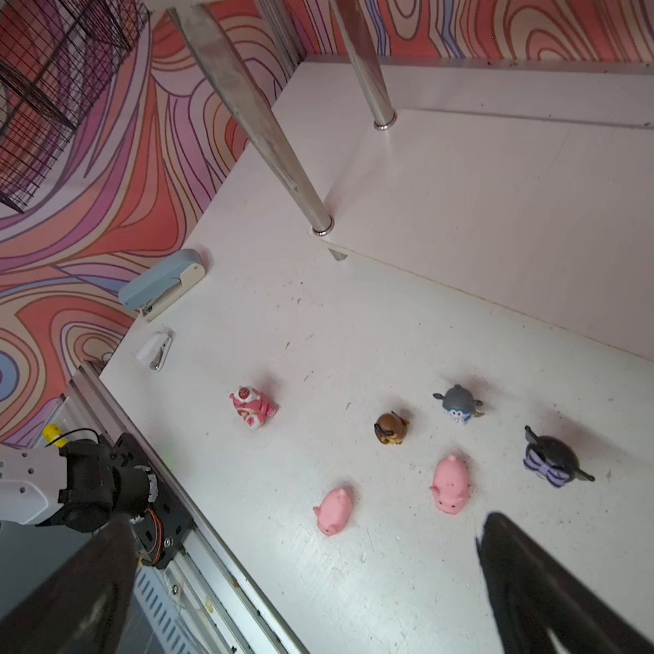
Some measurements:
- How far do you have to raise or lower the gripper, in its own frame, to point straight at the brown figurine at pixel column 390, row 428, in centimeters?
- Down by 17.1 cm
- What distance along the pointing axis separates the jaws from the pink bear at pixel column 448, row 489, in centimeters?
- 18.7 cm
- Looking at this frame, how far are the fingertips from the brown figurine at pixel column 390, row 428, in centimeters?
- 30.3 cm
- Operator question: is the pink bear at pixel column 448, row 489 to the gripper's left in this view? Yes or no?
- No
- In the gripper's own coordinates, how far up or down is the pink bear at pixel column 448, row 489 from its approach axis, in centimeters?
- Down by 19.8 cm
